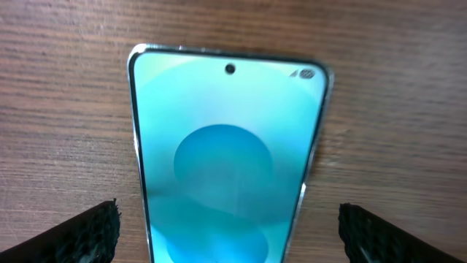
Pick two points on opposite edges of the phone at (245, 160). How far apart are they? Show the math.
Real size ≈ 7.2 cm
Edge pixels: (136, 152), (310, 166)
Size in the image = √((310 − 136)² + (166 − 152)²) = 175 px
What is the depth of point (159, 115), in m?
0.089
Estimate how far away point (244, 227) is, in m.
0.115
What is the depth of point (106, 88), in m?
0.092
